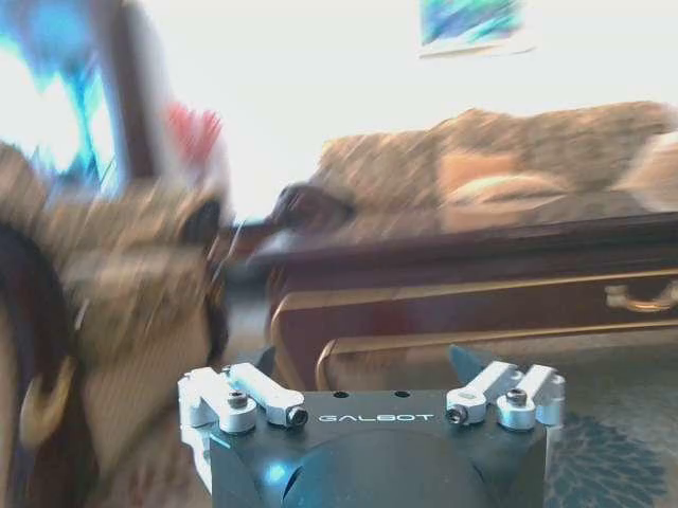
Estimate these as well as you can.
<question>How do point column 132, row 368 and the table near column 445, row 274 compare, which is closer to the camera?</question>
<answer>the table near column 445, row 274</answer>
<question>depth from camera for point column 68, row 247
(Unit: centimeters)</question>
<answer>144 centimeters</answer>
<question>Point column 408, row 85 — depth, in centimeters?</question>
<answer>271 centimeters</answer>
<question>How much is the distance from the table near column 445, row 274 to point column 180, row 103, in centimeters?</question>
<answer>269 centimeters</answer>
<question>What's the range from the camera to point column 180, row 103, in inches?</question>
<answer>111 inches</answer>
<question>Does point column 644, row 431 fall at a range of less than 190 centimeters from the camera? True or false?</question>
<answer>true</answer>
